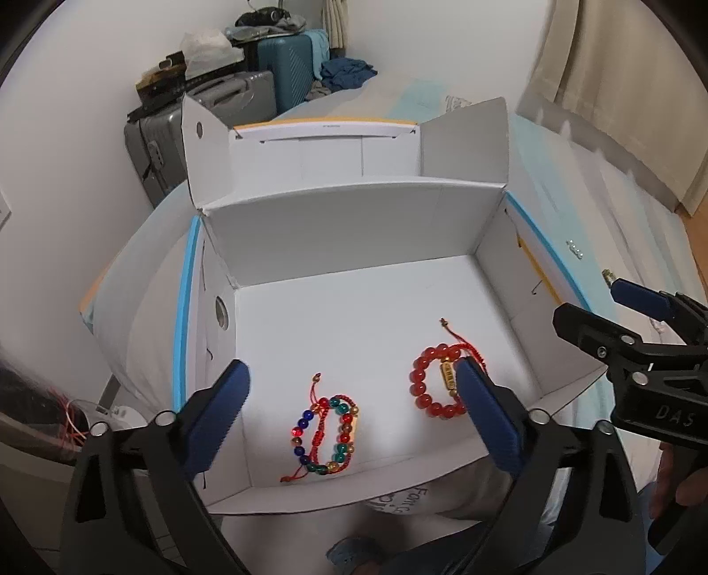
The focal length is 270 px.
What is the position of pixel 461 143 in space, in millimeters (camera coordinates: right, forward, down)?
(162, 339, -219)

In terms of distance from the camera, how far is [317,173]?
0.429 m

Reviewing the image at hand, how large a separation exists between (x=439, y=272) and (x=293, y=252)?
0.185 metres

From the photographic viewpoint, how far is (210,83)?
0.522 meters

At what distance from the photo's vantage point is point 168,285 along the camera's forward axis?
294 millimetres

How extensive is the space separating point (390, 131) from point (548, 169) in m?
0.589

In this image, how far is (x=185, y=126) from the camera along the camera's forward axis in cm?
18.1

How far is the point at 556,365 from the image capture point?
0.229 metres

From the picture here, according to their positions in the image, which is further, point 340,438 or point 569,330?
point 340,438

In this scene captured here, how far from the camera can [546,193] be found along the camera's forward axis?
1.753ft

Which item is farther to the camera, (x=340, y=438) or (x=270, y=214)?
(x=270, y=214)

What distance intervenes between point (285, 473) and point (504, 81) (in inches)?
55.34

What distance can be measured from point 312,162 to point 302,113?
41.2 cm

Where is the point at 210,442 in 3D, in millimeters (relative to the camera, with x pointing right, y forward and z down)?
(-46, 69, 49)

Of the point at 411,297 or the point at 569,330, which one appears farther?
the point at 411,297

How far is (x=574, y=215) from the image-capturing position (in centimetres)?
49.4

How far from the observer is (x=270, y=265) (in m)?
0.290
